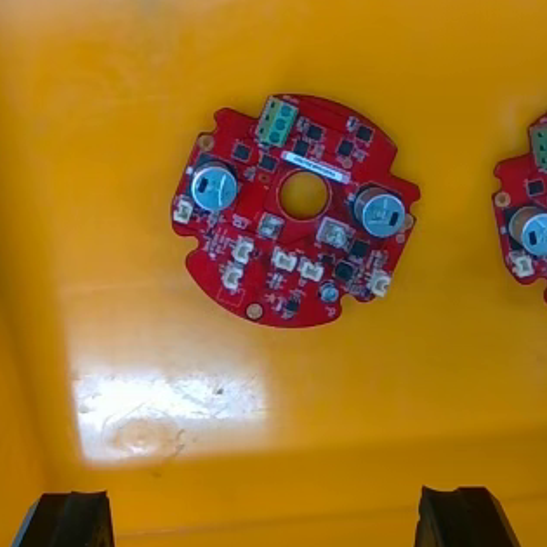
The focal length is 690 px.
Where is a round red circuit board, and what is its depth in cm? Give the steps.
Location: (233, 184)
Endpoints: (186, 168), (401, 254)
Size in the image = sqrt((401 - 186)^2 + (254 - 168)^2) = 232 px
True size ≈ 9.1 cm
Depth = focal length * true size / size in the image = 690 * 9.1 / 232 = 27.1 cm
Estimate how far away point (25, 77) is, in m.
0.253
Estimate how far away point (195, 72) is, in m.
0.254
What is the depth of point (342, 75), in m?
0.256
